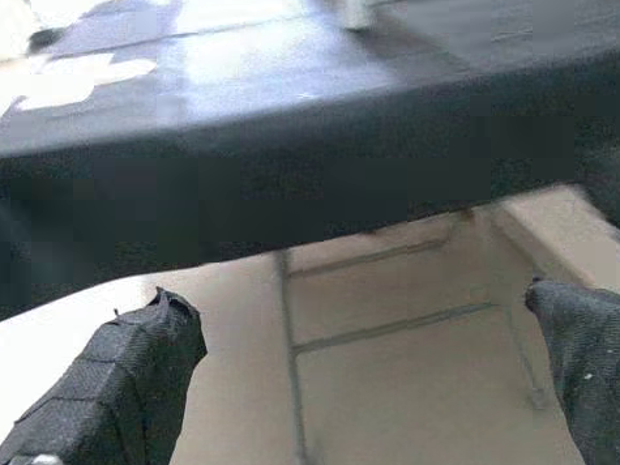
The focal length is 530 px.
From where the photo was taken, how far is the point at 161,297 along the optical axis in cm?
10.3

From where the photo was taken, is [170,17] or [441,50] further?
[170,17]

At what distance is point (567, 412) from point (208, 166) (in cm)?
34.1

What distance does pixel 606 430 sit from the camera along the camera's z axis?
7.6 centimetres

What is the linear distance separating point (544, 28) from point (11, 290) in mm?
484

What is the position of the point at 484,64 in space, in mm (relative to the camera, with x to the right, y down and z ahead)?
(136, -130, 417)

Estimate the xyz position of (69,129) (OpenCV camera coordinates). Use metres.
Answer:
(-0.176, -0.075, 0.403)

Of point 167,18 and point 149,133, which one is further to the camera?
point 167,18

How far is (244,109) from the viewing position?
1.321 feet

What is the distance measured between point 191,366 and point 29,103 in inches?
17.59

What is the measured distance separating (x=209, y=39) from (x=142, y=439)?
56.7 centimetres

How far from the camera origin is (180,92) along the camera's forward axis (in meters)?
0.451

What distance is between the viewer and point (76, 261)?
0.409m

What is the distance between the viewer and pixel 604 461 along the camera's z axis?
0.077 metres

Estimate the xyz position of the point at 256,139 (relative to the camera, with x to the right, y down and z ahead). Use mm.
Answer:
(-39, -67, 396)

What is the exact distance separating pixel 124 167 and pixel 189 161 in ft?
0.152

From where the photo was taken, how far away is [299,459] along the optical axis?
0.918 m

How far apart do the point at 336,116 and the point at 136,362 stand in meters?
0.339

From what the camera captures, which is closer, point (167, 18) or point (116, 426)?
point (116, 426)

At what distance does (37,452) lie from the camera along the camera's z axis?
60mm

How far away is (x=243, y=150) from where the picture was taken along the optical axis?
0.397m

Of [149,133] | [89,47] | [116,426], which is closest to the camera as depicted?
[116,426]

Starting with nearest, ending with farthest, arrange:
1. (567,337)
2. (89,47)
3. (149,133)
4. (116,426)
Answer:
1. (116,426)
2. (567,337)
3. (149,133)
4. (89,47)
